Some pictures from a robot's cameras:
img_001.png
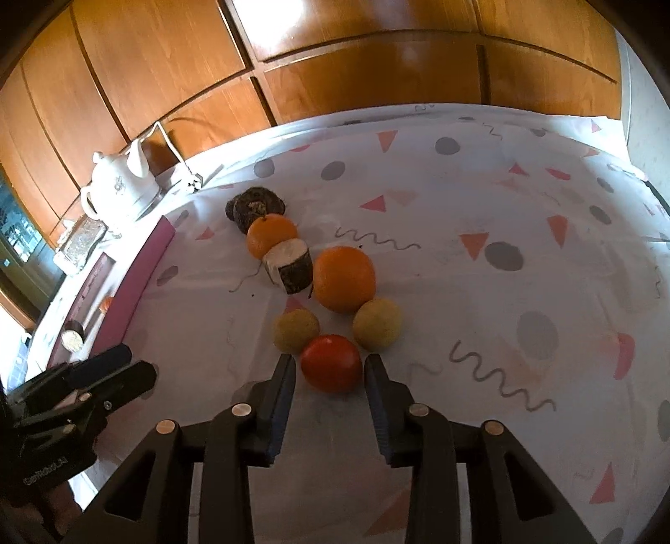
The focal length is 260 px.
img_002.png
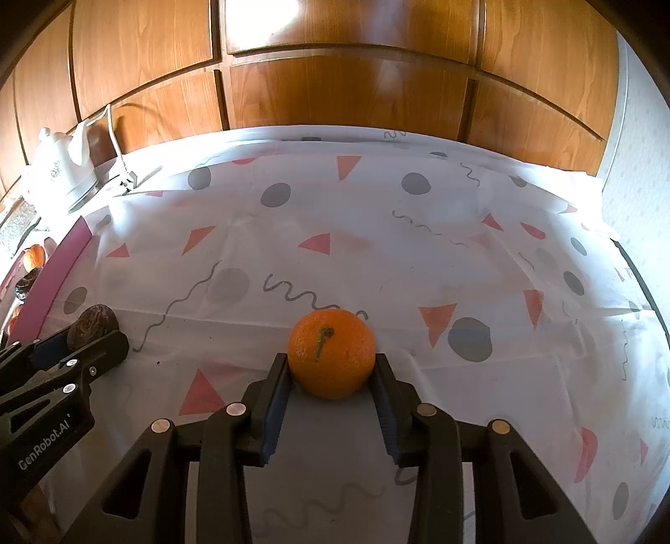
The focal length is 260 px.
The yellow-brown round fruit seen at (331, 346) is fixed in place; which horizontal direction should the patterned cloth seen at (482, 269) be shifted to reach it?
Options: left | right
left
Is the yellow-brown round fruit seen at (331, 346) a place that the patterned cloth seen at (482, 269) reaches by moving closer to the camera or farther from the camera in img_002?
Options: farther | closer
closer
